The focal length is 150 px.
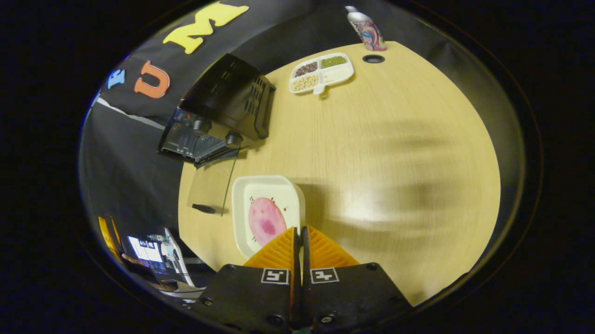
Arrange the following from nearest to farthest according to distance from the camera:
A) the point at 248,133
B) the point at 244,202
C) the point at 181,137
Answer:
the point at 244,202 → the point at 248,133 → the point at 181,137

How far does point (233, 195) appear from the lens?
22.9cm

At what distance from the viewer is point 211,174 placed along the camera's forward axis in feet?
1.472

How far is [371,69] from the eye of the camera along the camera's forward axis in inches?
9.26

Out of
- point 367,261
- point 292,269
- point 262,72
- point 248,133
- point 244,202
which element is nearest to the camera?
point 292,269

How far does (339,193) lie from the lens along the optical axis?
0.212 metres

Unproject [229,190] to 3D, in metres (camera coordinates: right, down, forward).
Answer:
(-0.182, 0.065, 0.369)

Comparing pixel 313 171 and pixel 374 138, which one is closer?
pixel 374 138

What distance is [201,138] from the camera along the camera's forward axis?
1.501ft

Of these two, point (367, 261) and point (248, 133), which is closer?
point (367, 261)

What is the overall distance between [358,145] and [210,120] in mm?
247

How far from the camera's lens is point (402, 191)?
16.2 cm

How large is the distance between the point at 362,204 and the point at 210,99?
12.34 inches

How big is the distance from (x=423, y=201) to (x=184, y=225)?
914 millimetres

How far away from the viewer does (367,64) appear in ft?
0.794

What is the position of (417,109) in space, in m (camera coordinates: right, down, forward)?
(0.203, -0.116, 0.172)

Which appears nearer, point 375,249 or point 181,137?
point 375,249

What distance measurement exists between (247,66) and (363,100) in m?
0.303

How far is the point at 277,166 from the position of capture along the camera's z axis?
0.978ft

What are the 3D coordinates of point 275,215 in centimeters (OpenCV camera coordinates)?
(-2.9, 6.7, 18.6)

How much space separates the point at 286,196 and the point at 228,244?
0.292 m

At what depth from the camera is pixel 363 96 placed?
0.235m

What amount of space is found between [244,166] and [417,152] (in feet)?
1.179
